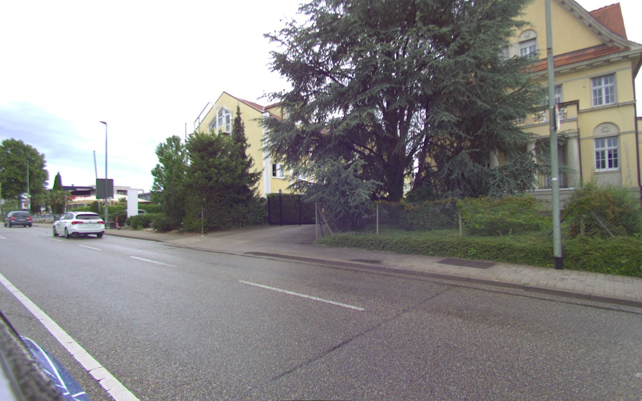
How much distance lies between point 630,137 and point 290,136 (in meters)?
17.4

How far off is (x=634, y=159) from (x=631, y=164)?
9.8 inches

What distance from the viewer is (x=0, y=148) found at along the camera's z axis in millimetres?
75384

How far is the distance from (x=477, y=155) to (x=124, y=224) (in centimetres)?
2583

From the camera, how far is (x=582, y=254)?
7.43 meters

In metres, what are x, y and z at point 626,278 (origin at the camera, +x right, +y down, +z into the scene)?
(6.26, 1.55, 6.73)

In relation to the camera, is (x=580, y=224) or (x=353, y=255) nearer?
(x=580, y=224)

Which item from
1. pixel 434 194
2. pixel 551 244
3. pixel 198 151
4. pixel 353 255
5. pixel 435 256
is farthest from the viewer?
pixel 198 151

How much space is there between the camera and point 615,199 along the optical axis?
25.8 ft

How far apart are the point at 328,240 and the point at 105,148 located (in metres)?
24.9

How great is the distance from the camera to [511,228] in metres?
10.3

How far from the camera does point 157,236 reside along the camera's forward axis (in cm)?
1983

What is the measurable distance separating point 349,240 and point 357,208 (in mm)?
1776

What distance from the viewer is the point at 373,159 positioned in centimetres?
1638

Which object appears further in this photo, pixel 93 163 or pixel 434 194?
pixel 93 163

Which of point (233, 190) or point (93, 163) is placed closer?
point (233, 190)

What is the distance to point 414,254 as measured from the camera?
10092 millimetres

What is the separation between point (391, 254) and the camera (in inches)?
410

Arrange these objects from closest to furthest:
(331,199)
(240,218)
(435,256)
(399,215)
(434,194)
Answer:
(435,256), (331,199), (434,194), (399,215), (240,218)

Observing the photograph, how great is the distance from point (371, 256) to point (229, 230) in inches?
467

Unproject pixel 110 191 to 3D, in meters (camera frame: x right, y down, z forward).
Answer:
(-16.82, -0.65, 27.36)

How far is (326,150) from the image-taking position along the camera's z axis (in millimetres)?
12989

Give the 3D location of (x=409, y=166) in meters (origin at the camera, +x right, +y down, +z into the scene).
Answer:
(4.99, -1.71, 17.77)
